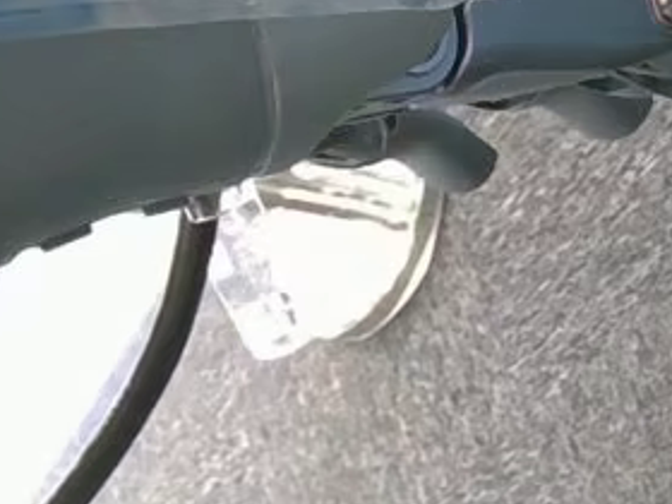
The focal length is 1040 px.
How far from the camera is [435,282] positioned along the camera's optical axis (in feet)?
1.900

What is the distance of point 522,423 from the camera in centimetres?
50.1

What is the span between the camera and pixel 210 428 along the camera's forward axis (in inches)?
31.90

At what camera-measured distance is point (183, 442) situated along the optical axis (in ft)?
2.785

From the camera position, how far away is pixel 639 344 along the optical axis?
439mm

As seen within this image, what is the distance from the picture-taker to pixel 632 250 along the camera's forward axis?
1.480 feet

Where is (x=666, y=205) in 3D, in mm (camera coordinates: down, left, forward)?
(-22, -141, 437)

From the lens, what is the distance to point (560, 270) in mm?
491

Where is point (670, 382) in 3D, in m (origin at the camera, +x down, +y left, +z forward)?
(0.054, -0.139, 0.419)

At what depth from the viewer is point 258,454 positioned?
74.0 cm

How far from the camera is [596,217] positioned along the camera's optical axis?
1.558 ft
